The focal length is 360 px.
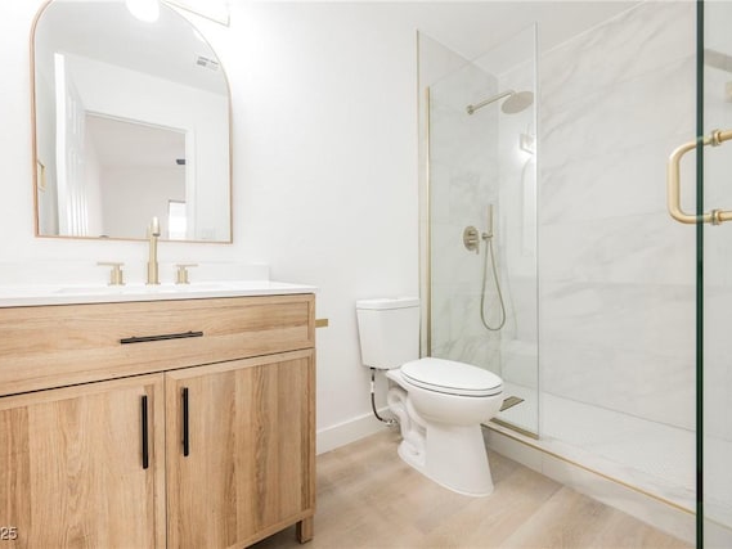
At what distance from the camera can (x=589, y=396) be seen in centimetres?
209

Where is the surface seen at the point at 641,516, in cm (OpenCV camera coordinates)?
(100, 88, 132)

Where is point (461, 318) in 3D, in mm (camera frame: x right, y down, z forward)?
(558, 259, 2127)

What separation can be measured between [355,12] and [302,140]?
789 mm

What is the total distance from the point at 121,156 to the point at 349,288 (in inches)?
44.1

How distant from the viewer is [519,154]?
1.92 m

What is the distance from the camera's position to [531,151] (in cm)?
186

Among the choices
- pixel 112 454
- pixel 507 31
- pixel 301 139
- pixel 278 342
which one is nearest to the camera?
pixel 112 454

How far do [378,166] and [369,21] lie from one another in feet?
2.53

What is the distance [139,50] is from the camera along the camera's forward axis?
4.27ft

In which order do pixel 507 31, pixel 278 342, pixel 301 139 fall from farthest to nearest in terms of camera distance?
pixel 507 31 → pixel 301 139 → pixel 278 342

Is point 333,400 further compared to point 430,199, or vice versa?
point 430,199

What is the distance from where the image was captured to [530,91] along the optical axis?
1.80 metres

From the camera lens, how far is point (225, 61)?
1469 mm

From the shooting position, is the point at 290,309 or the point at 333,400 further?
the point at 333,400

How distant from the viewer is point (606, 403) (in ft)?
6.69

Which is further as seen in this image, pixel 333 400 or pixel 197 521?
pixel 333 400

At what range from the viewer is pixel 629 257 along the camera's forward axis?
6.48 ft

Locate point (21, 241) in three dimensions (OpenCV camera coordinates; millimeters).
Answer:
(-1104, -107, 1109)

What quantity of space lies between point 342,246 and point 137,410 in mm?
1171

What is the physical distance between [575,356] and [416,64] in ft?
6.51

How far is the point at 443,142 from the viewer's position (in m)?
2.16

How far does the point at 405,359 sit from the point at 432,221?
84 cm
